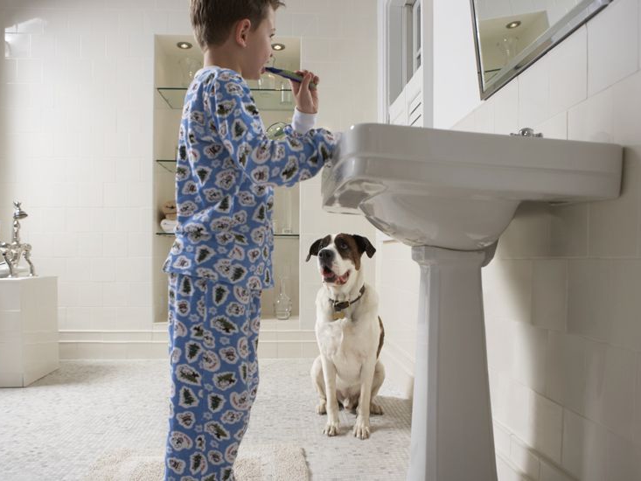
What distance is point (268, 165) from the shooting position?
37.2 inches

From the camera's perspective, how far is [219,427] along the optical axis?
1085mm

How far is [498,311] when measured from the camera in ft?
4.90

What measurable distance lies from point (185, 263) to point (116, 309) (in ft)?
8.00

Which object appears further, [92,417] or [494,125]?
[92,417]

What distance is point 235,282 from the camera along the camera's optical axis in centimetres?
109

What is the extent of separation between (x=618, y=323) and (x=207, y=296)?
0.78m

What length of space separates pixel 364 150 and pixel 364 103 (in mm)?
2598

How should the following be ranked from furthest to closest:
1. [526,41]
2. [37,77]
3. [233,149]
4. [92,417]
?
[37,77]
[92,417]
[526,41]
[233,149]

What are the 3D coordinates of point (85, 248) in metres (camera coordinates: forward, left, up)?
(3.27, 1.43, -0.05)

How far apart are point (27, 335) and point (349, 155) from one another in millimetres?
2448

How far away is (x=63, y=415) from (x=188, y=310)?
1444 millimetres

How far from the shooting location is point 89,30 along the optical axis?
3.26 m

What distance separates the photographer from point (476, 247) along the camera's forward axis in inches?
45.1

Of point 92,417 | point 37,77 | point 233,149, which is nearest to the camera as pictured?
point 233,149

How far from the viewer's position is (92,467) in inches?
64.5

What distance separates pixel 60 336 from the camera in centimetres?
329

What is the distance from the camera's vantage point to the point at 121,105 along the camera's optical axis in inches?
129

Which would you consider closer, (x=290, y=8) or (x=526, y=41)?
(x=526, y=41)

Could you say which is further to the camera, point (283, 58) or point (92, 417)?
point (283, 58)

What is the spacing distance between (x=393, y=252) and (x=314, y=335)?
2.73 feet

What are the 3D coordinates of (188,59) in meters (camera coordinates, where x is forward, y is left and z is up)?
(3.38, 0.83, 1.14)

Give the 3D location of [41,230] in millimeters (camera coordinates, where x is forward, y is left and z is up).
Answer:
(3269, 1690, 61)
